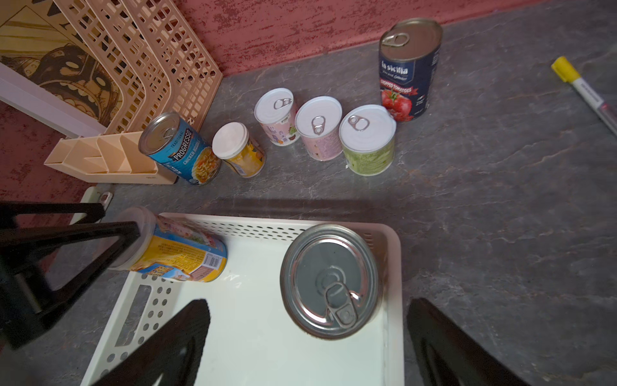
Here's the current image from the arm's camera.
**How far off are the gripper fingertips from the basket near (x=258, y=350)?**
24 cm

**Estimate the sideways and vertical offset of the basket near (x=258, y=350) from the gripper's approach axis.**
6 cm left; 21 cm down

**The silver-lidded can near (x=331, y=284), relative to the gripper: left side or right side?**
right

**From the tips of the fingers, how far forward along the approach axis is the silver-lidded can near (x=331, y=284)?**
7 cm

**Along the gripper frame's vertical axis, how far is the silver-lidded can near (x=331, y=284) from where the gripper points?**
6 cm down

